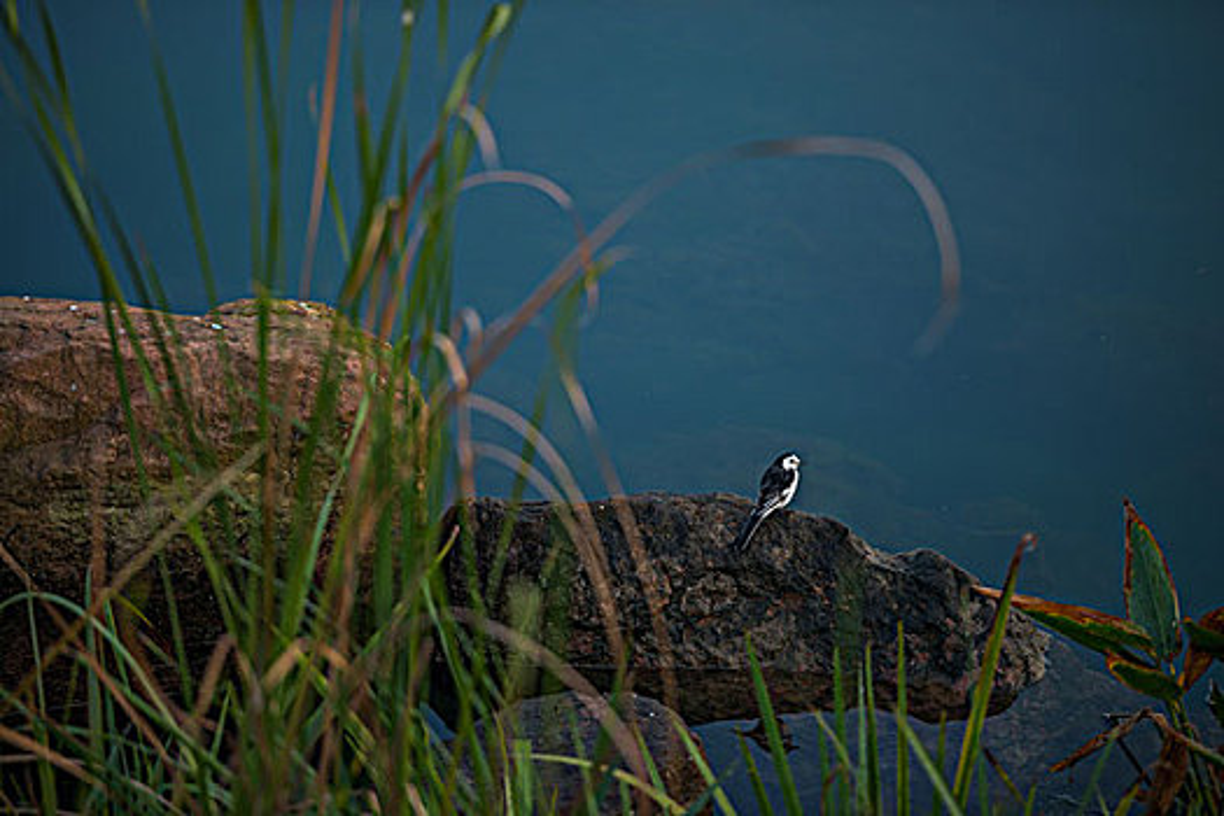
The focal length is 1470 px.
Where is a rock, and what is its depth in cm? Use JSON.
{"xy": [737, 602], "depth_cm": 242.7}
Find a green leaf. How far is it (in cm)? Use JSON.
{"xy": [1082, 625], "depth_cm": 161.8}
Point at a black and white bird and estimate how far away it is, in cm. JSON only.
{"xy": [772, 495], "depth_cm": 243.7}
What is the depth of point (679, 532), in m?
2.451
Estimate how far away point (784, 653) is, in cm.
238.9
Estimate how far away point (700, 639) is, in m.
2.403
